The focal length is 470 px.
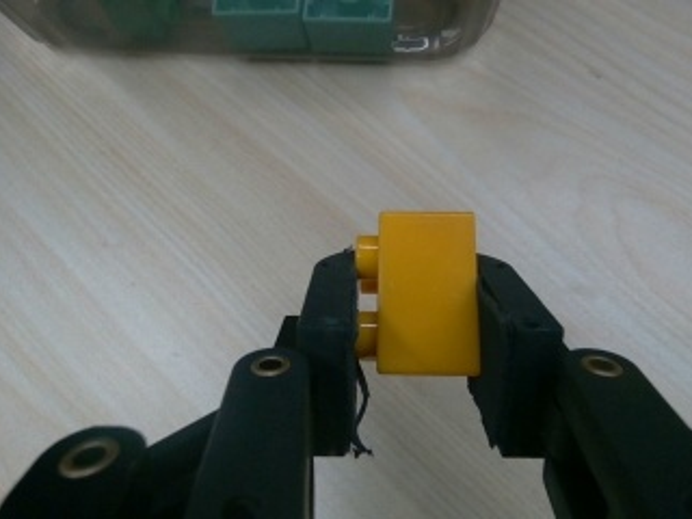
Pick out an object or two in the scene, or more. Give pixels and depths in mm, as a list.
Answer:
- yellow brick [429,293]: 91 mm

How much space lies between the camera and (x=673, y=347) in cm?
14.6

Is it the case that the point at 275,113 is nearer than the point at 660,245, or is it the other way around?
the point at 660,245

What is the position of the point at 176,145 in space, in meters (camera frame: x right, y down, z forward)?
(-0.066, -0.044, 0.186)

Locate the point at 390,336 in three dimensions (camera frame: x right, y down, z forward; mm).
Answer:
(9, 15, 89)

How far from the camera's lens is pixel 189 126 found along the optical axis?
7.44 inches

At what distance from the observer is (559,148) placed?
172mm

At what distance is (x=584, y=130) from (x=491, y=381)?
134mm

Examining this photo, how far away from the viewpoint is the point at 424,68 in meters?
0.19

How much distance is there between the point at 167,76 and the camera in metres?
0.20

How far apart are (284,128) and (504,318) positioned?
0.441ft

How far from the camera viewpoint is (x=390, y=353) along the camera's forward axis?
0.09 metres

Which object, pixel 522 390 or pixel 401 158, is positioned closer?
pixel 522 390

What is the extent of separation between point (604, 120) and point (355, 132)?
0.10m

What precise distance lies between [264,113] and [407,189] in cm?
6.5

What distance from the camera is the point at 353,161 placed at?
0.18 m

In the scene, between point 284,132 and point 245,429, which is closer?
point 245,429

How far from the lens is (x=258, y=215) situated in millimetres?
174
